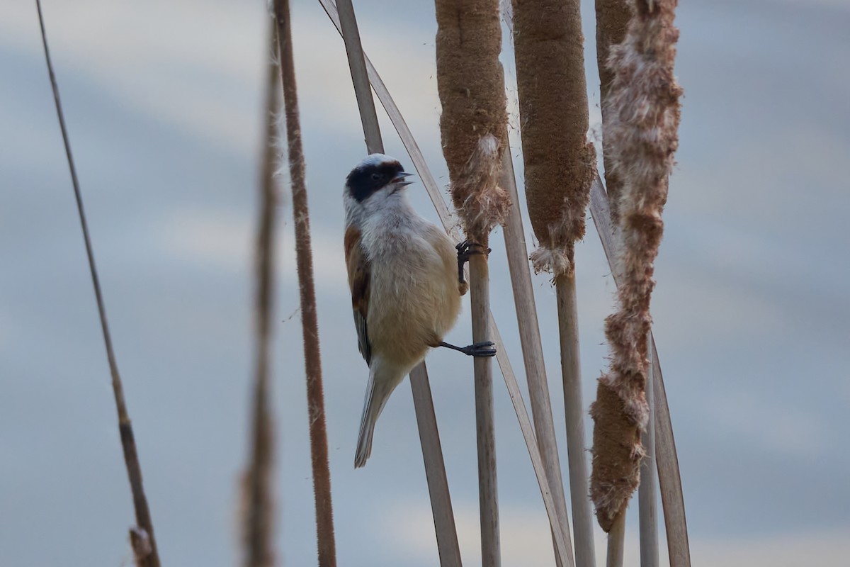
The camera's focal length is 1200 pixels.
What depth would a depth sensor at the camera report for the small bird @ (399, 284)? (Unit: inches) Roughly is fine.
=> 16
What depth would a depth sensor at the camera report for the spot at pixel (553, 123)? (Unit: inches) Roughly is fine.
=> 12
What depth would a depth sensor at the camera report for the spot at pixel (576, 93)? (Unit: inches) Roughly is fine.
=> 12
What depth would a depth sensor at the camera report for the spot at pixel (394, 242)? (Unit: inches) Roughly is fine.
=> 16
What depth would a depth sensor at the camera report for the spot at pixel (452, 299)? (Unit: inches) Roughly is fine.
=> 16
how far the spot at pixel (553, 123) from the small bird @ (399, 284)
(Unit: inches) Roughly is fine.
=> 4
